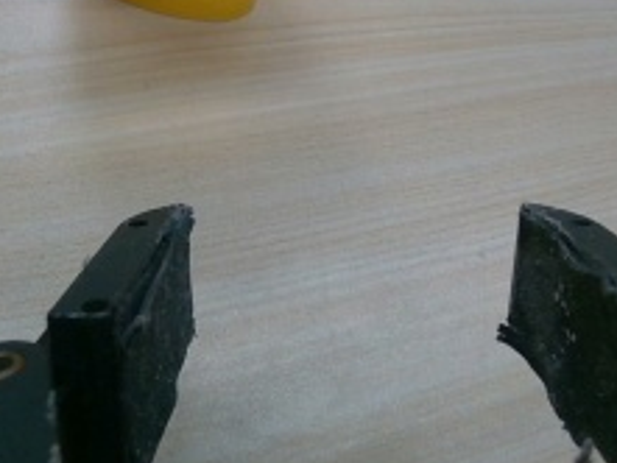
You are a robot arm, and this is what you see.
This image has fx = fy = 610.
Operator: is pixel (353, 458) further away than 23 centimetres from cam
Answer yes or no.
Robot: no
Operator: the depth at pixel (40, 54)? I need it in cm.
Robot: 17
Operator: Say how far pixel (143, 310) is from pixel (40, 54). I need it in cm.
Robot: 12
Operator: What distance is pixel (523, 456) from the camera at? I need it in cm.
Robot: 13
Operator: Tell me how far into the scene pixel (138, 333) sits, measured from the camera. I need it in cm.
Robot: 7
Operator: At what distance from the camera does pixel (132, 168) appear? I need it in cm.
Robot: 15
